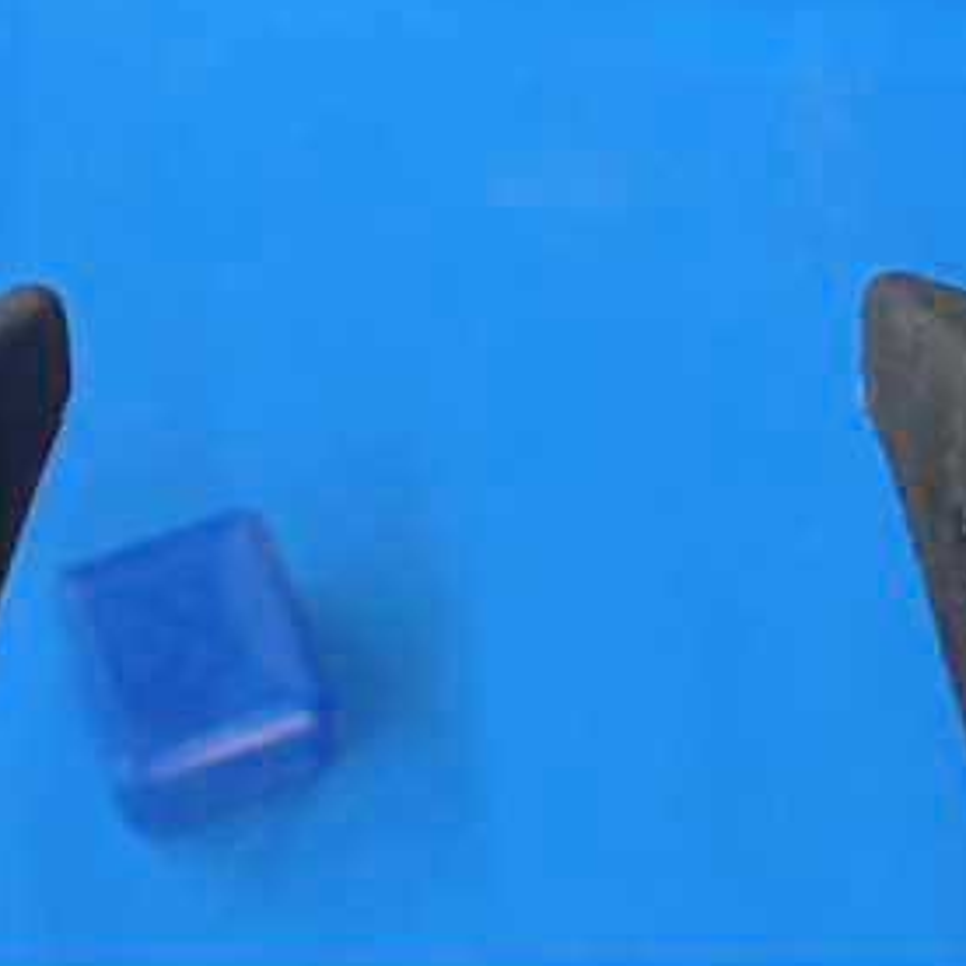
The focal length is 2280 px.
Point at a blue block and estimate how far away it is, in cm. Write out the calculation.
Position in the image: (211, 694)
Opposite edges: (94, 707), (307, 636)
Size in pixels = √((307 − 94)² + (707 − 636)²) = 225 px
Real size ≈ 3.7 cm
Depth = focal length × real size ÷ size in pixels = 2280 × 3.7 ÷ 225 = 37.5 cm
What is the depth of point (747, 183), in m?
0.49
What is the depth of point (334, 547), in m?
0.45
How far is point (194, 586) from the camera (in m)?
0.38
